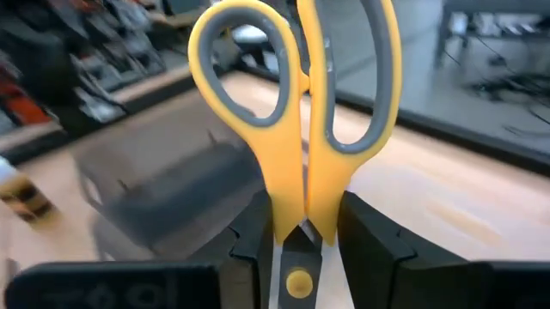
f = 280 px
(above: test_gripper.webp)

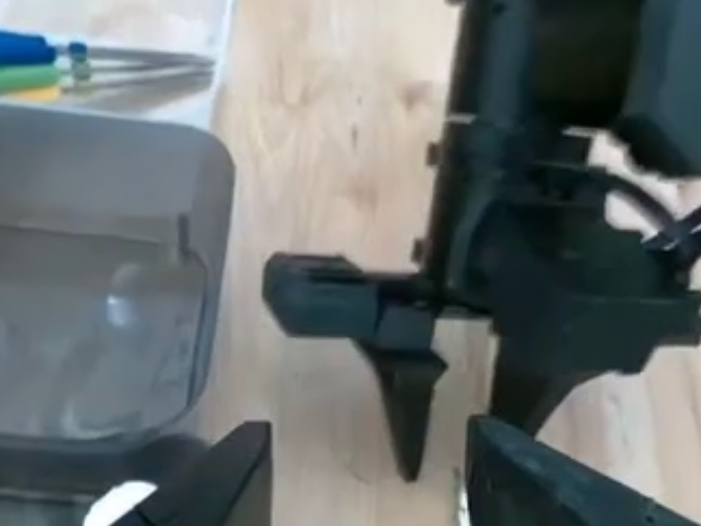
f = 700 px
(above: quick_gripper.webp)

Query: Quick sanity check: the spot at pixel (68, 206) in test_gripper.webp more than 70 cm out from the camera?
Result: no
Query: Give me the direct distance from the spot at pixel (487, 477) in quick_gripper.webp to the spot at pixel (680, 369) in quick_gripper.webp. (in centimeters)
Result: 32.2 cm
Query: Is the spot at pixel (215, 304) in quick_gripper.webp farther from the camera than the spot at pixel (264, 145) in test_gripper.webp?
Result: yes
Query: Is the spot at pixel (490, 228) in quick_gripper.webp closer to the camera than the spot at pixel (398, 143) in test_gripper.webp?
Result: yes
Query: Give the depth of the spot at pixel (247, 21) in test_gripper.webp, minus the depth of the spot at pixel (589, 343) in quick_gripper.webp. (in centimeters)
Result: -14.3 cm
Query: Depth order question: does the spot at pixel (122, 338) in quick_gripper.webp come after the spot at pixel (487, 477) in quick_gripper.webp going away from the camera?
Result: yes
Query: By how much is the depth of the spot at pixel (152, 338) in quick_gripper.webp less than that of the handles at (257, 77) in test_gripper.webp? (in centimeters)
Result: 29.3 cm
